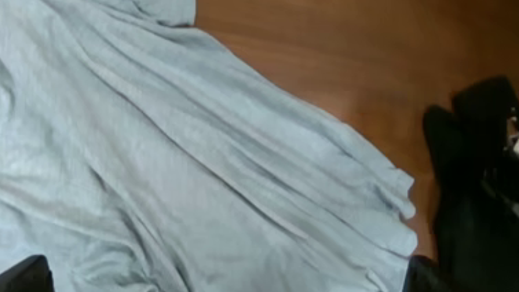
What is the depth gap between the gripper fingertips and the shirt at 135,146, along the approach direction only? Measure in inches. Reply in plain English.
In the gripper's forward direction, the gap from the tips to the shirt at 135,146 measures 10.7 inches.
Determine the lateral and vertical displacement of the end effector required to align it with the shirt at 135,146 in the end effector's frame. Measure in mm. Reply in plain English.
In the gripper frame, pointing the fingers straight at the shirt at 135,146 calls for a shift of 84 millimeters to the left and 122 millimeters down.
